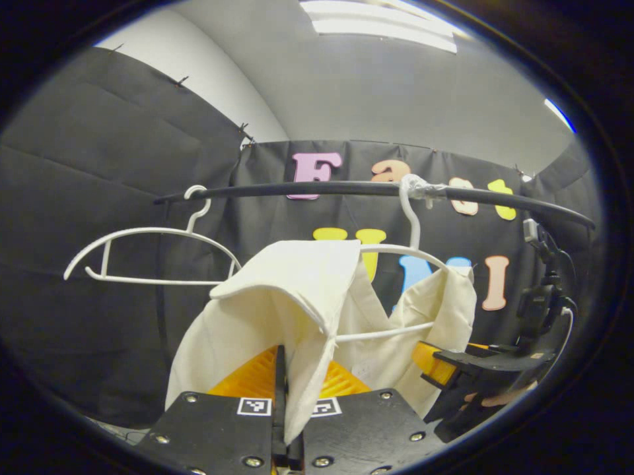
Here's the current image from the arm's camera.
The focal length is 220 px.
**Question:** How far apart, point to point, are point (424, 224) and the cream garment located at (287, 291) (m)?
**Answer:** 0.84m

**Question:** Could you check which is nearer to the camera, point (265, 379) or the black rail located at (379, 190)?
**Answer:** Point (265, 379)

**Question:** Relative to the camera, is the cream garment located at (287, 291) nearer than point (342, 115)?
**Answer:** Yes

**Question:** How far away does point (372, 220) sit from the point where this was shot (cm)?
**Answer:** 86cm

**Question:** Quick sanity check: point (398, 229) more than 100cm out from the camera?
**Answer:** No

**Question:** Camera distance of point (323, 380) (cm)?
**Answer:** 9cm

